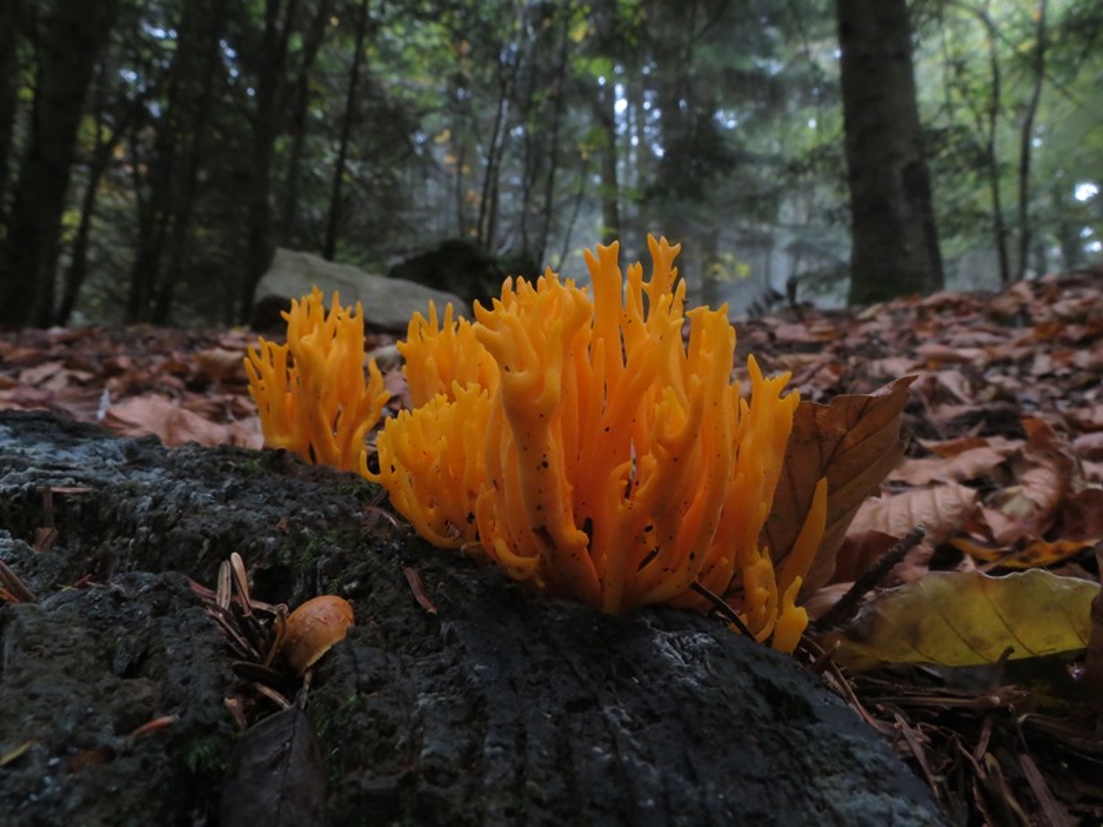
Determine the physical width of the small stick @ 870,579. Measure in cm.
0.5
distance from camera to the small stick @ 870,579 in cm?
26.3
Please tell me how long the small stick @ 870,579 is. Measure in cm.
4.0
